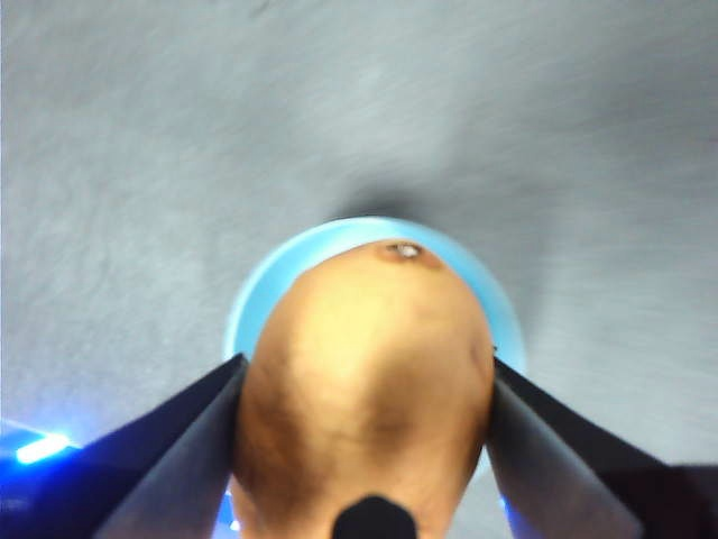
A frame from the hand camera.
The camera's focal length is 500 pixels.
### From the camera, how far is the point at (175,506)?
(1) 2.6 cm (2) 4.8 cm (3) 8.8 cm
(3)

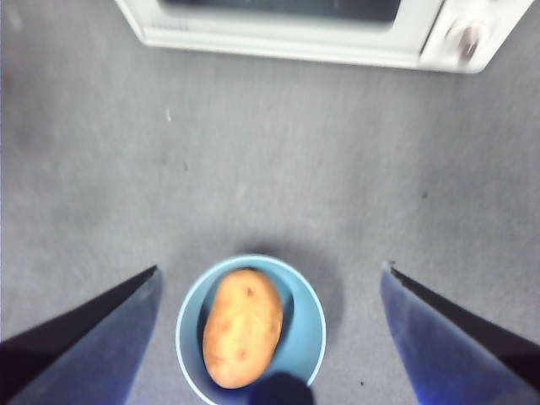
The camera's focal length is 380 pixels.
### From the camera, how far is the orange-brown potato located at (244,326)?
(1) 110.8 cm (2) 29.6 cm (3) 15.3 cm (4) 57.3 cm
(2)

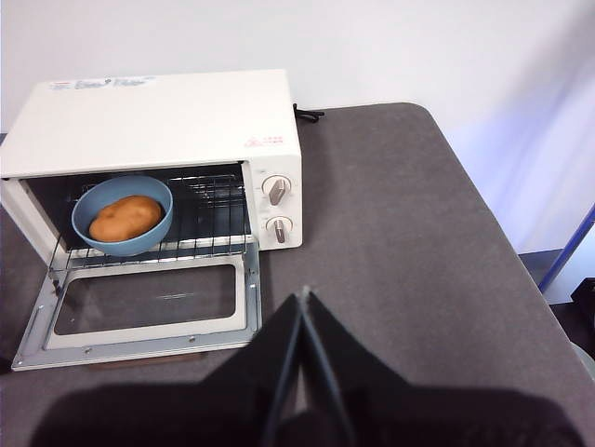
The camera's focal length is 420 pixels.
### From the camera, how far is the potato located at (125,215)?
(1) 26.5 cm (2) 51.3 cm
(2)

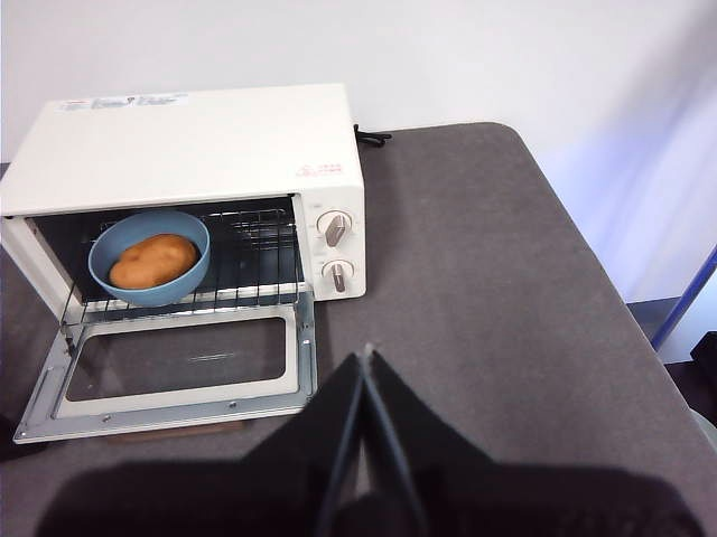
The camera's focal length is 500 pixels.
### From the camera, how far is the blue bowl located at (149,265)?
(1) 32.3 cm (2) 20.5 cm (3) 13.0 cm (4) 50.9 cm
(4)

